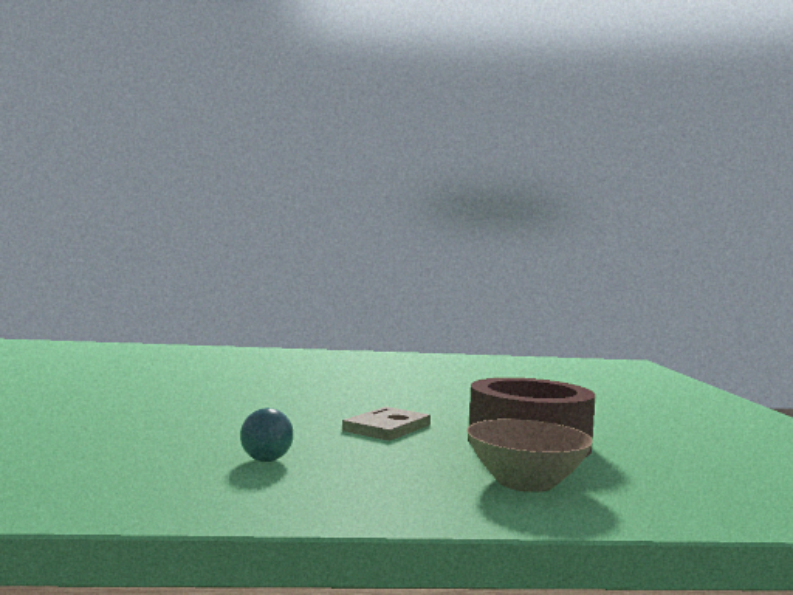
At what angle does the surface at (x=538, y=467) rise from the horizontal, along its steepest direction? 59°.
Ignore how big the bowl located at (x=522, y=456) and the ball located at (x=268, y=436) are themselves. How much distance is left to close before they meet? 13.0 cm.
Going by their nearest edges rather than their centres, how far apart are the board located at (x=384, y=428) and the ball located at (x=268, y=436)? 8.9 cm.
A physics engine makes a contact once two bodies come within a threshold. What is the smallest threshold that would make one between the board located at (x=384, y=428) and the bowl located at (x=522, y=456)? 9.7 cm.
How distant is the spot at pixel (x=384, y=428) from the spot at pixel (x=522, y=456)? 16.9 cm.
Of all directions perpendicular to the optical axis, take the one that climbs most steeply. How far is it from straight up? 4°.
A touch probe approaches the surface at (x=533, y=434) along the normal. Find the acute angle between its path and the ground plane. 28°.
